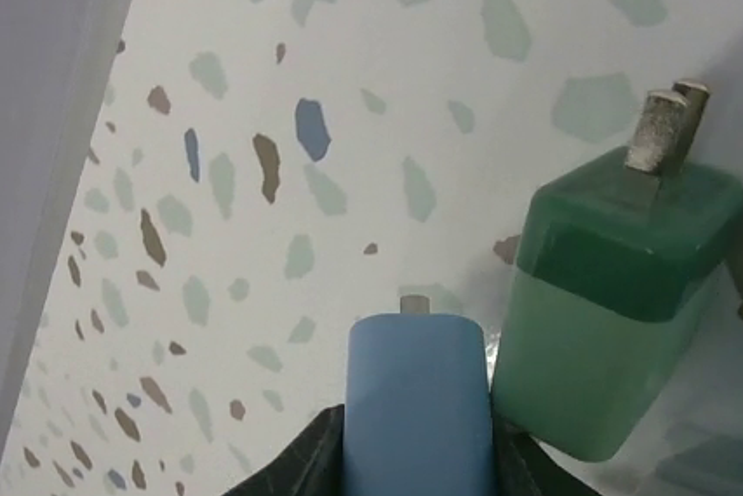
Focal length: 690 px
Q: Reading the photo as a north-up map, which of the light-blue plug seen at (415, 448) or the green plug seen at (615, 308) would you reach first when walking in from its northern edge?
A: the green plug
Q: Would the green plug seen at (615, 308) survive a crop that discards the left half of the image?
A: yes
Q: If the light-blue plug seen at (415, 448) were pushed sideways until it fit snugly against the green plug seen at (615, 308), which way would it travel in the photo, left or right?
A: right
